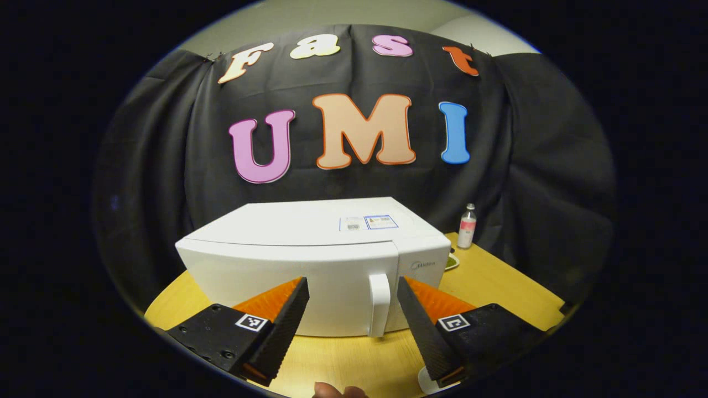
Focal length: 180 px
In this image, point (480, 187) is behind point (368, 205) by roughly 27.7cm.
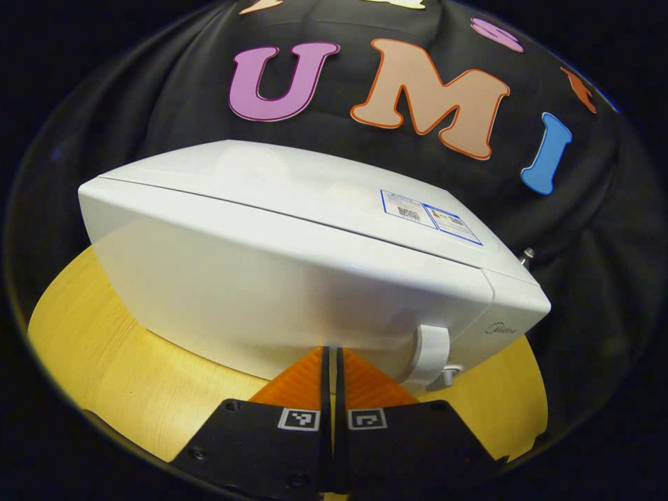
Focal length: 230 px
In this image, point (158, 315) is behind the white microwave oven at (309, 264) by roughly 5.6cm.
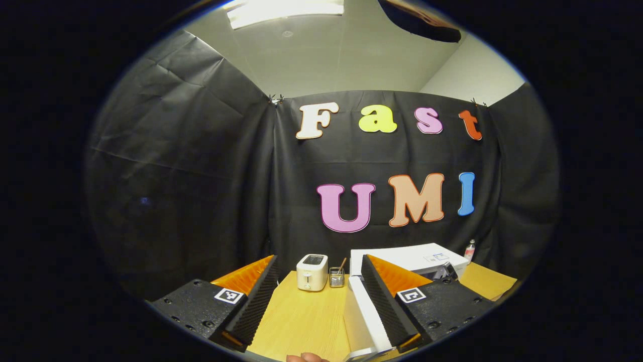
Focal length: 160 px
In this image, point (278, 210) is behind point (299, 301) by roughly 43.0cm.
